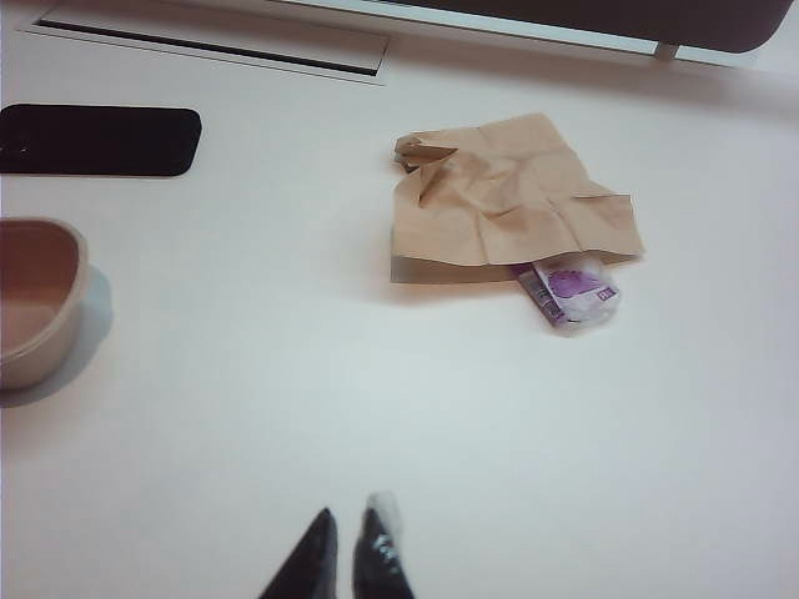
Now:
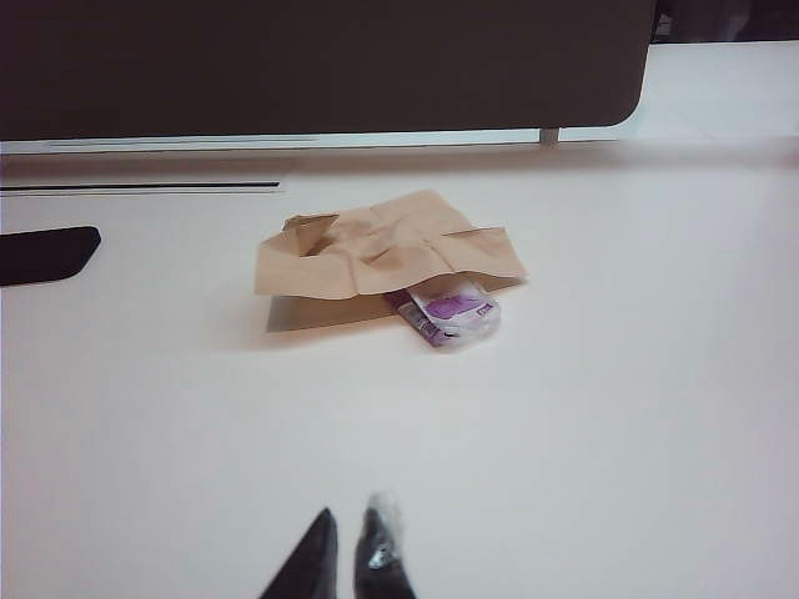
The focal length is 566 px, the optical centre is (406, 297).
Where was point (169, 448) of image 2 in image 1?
[320, 406]
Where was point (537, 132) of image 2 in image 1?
[654, 45]
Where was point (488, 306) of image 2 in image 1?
[609, 290]
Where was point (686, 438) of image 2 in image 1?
[780, 467]
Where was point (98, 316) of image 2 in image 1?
[219, 233]
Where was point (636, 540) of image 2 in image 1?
[731, 563]
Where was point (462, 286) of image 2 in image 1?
[584, 261]
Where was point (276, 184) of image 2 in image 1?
[374, 72]
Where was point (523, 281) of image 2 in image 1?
[641, 258]
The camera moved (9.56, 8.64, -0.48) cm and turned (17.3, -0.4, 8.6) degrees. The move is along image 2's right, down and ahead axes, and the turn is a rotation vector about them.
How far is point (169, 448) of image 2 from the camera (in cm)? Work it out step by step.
Same point in image 1: (320, 406)
Lens distortion: small
With the camera's turn undone = (320, 406) rotated by (-17.3, 0.4, -8.6) degrees = (347, 613)
Parallax in x = 347 - 169 = 178 px
Pixels from centre = 347 - 406 = -59 px
Depth = (focal length × move right - pixels from centre × move ahead) / parallax = (566 × 9.56 - (-59) × (-0.48)) / 178 = (5410.96 - 28.32) / 178 = 5382.64 / 178 = 30.2 cm
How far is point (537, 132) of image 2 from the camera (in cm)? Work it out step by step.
Same point in image 1: (654, 45)
Lens distortion: small
With the camera's turn undone = (654, 45) rotated by (-17.3, 0.4, -8.6) degrees = (612, 199)
Parallax in x = 612 - 537 = 75 px
Pixels from centre = 612 - 406 = 206 px
Depth = (focal length × move right - pixels from centre × move ahead) / parallax = (566 × 9.56 - 206 × (-0.48)) / 75 = (5410.96 - (-98.88)) / 75 = 5509.84 / 75 = 73.5 cm
